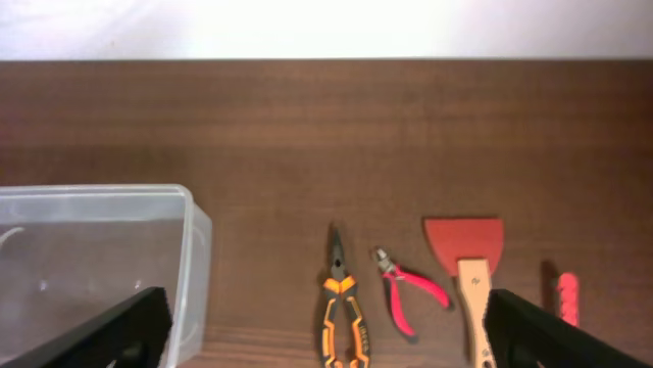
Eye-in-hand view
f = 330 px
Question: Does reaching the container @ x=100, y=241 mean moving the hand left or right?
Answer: The lateral correction needed for the container is to the left.

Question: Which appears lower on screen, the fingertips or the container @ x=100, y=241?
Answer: The fingertips are lower in the 2D image.

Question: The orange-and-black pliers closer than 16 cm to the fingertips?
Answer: no

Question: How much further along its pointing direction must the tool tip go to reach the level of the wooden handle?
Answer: Counting only the direction the gripper points, the wooden handle is ahead of the jaw tips by 23.1 cm.

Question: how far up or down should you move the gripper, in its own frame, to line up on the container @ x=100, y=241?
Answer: The up/down move of the end effector in its own frame that lines it up with the container @ x=100, y=241 is 17.7 cm down.

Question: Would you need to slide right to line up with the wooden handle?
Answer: yes

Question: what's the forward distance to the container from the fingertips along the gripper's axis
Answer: In the pointing direction, the distance still to close between the jaws and the container is 28.4 cm.

